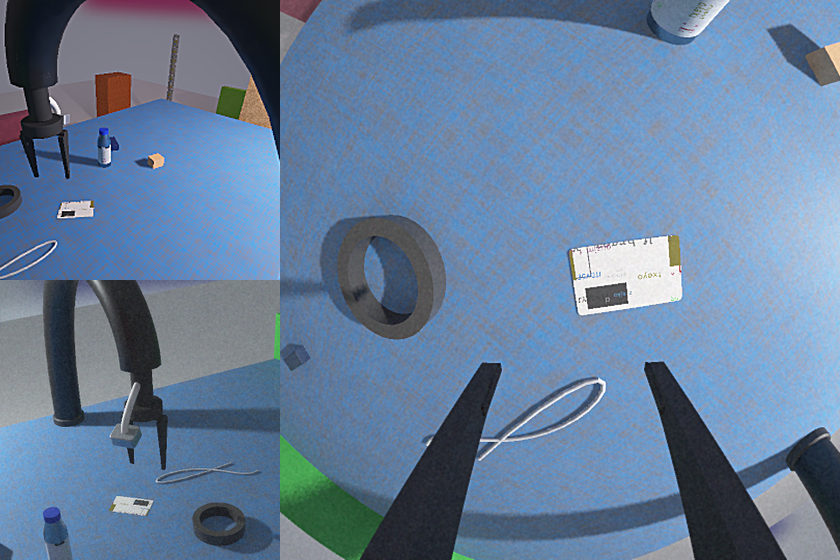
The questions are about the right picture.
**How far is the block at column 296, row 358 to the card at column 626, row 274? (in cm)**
40.7 centimeters

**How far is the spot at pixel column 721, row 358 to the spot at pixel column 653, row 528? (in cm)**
38.3 centimeters

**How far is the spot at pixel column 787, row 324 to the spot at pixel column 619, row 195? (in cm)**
21.8 centimeters

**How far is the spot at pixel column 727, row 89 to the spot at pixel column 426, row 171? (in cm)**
25.1 centimeters

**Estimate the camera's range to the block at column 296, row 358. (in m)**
0.246 meters

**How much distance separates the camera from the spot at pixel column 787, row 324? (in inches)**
8.7 inches

